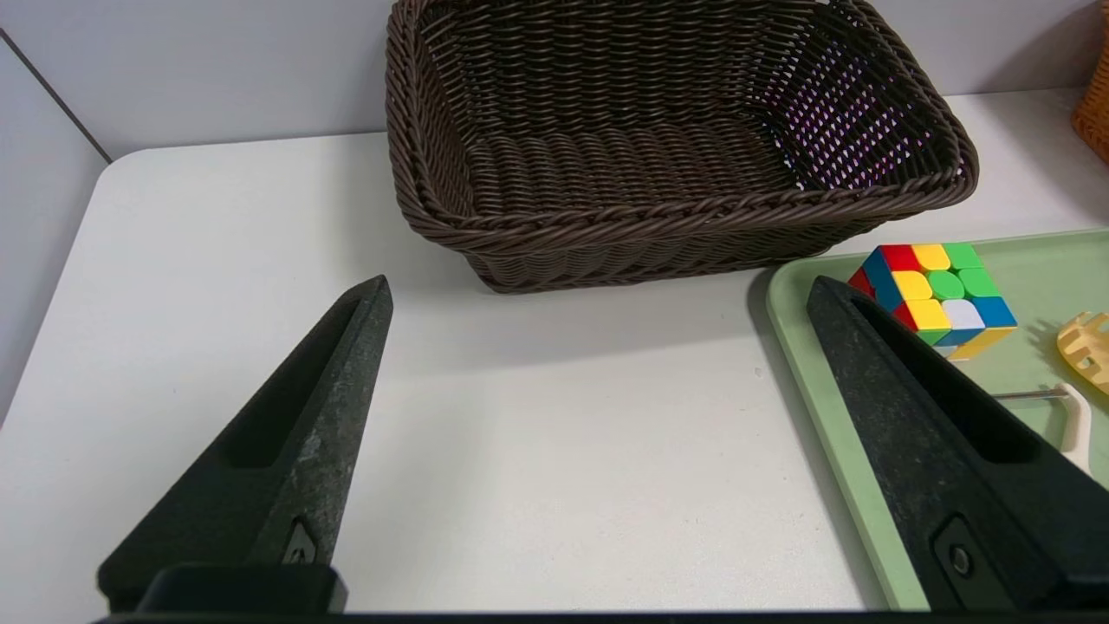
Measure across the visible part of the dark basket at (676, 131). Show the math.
Physical size ≈ 29.9 cm
Edges: (389, 146), (974, 146)
Size in pixels = 974 - 389 = 585 px
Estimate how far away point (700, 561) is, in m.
0.269
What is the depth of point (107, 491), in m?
0.278
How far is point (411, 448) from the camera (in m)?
0.295
